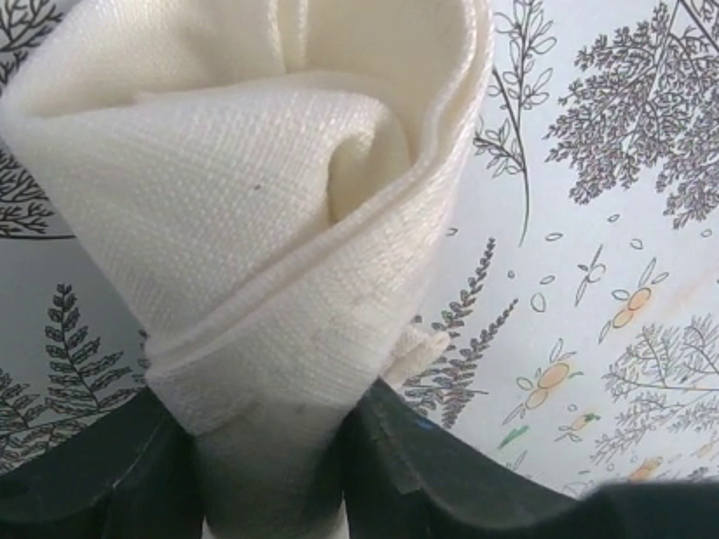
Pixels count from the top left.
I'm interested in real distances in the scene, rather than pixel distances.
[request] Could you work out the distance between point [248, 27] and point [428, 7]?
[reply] I get 3 cm.
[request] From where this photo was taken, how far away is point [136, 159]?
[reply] 9 cm, roughly.
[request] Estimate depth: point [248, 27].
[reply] 10 cm from the camera.
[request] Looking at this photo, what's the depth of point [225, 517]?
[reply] Its depth is about 13 cm.
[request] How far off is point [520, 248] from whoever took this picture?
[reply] Somewhere near 18 cm.
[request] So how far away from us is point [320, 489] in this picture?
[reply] It's roughly 13 cm from the lens.
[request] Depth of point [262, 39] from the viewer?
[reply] Close to 10 cm.
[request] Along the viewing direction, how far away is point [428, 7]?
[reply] Roughly 11 cm from the viewpoint.
